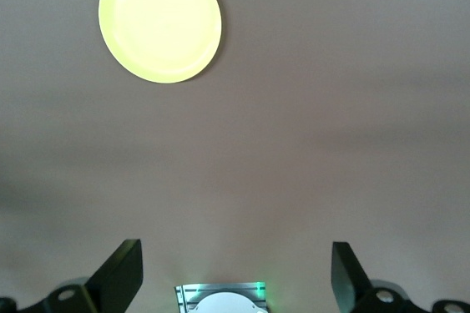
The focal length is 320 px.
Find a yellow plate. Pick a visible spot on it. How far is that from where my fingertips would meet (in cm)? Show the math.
Where the fingertips would meet: at (240, 249), depth ≈ 16.4 cm
Yellow plate: at (158, 9), depth ≈ 49.4 cm
Forward = object depth − fingertip depth = 49.4 − 16.4 = 33.0 cm
Right of the fingertips ≈ -14.8 cm
Down from the fingertips ≈ -24.8 cm
Distance = √(forward² + right² + down²) = √(33.0² + (-14.8)² + (-24.8)²) = 43.9 cm
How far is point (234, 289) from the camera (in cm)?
70.9
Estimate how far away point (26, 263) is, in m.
0.672
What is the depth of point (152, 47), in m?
0.515
